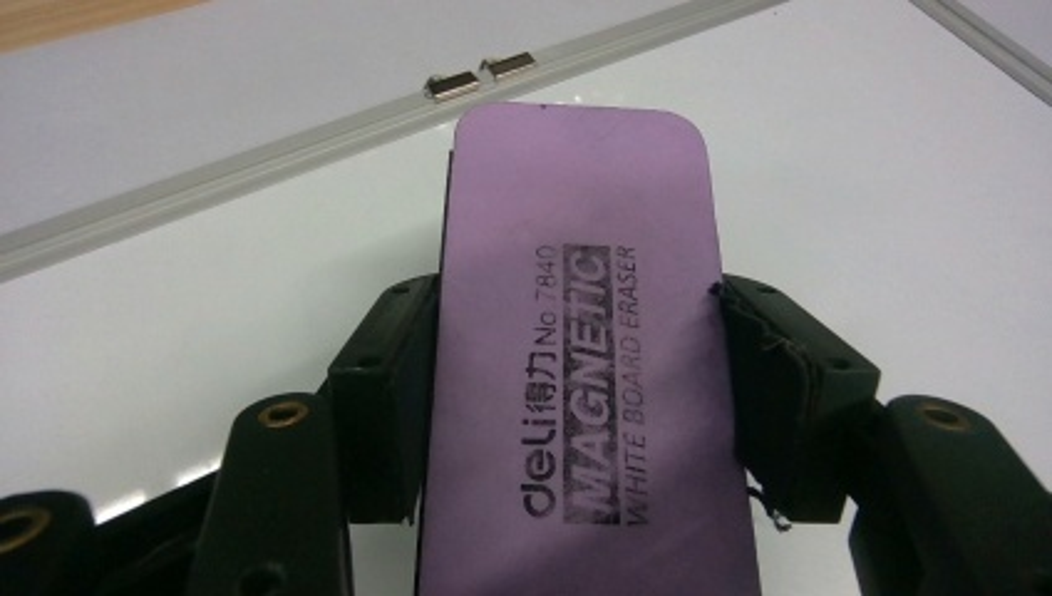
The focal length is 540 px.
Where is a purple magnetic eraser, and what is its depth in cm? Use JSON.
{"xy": [586, 502], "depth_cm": 7.5}
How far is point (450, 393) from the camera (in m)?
0.080
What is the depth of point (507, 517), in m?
0.074
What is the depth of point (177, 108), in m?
0.211
